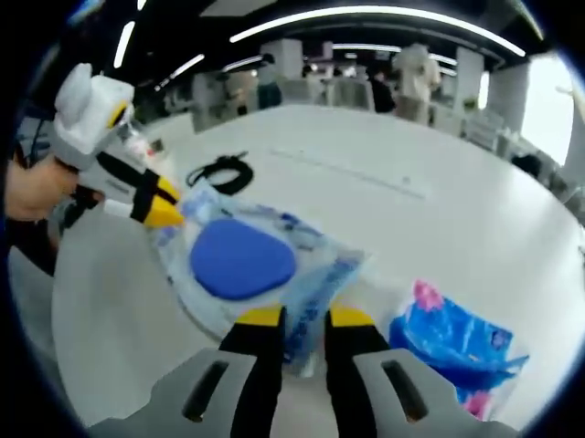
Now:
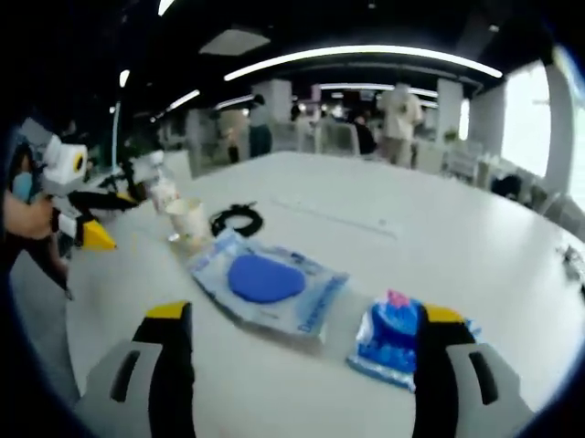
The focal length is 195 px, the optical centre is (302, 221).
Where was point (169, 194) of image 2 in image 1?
[140, 151]
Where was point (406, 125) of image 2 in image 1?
[423, 87]
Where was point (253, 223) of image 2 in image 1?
[240, 176]
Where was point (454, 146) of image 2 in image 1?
[473, 116]
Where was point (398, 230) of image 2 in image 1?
[427, 192]
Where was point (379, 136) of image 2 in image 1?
[396, 96]
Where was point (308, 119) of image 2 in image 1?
[320, 77]
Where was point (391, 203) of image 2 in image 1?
[416, 159]
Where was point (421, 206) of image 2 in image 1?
[451, 168]
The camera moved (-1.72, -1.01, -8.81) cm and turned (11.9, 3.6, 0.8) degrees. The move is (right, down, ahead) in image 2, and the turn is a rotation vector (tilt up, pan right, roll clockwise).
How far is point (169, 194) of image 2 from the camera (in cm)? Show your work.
Same point in image 1: (140, 151)
Lens distortion: too large to triangulate
Depth ~ 29.1 cm
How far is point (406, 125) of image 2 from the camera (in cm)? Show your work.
Same point in image 1: (423, 87)
Lens distortion: too large to triangulate
Depth ~ 194.3 cm
